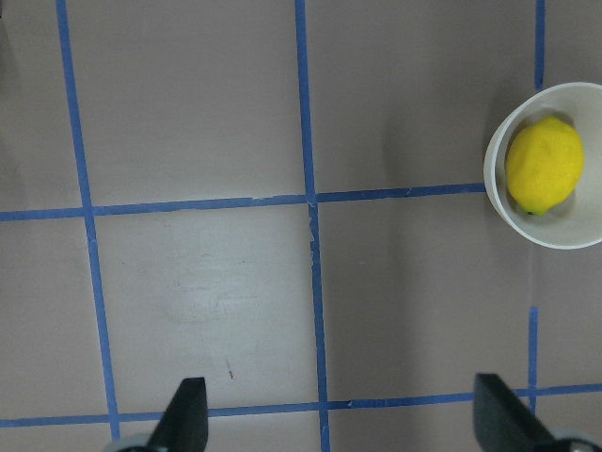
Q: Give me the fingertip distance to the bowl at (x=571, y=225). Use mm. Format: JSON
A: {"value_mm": 386}
